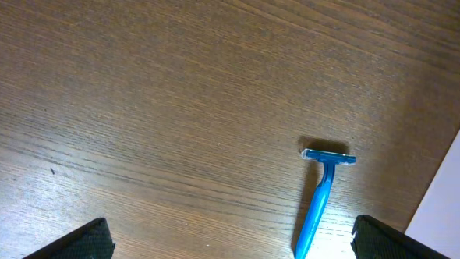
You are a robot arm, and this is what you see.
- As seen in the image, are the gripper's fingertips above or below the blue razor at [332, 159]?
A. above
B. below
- B
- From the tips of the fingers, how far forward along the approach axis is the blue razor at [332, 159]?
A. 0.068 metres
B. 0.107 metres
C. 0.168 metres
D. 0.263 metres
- B
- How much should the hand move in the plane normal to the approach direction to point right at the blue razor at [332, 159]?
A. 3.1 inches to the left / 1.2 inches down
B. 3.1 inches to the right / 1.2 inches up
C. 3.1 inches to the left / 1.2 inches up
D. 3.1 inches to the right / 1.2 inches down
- D
